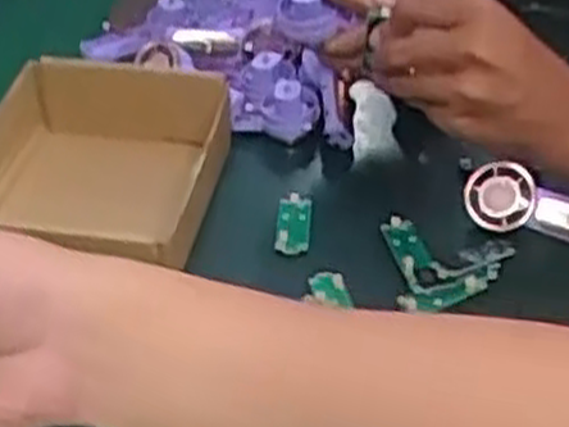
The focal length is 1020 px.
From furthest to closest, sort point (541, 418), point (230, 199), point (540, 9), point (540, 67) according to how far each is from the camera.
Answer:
point (540, 9) > point (230, 199) > point (540, 67) > point (541, 418)

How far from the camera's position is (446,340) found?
401 mm

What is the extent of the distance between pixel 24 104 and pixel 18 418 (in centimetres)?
29.6

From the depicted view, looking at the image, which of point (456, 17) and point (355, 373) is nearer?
point (355, 373)

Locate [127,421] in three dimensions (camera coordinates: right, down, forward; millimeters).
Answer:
(-60, 80, 387)

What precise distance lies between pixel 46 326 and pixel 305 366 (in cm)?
9.8

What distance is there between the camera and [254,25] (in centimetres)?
70.5

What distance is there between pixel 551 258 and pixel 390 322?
208 millimetres

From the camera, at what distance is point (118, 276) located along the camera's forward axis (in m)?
0.389

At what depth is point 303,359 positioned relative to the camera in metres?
0.388

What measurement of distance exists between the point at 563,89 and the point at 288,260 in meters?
0.174

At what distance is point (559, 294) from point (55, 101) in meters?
0.328

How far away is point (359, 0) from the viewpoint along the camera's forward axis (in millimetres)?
593

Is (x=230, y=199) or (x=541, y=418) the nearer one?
(x=541, y=418)

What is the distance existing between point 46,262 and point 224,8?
41.5 cm

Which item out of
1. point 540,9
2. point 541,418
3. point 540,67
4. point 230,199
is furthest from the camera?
point 540,9

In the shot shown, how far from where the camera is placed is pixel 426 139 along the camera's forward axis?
2.135 ft

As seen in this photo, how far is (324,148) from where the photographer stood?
651 mm

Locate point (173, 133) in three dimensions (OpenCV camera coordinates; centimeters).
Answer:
(-7.0, -5.0, 65.0)

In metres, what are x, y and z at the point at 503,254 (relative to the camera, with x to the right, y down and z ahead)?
(0.122, 0.023, 0.580)

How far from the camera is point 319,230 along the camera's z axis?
596 mm

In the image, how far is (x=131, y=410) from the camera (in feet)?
1.264

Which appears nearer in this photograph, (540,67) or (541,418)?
(541,418)
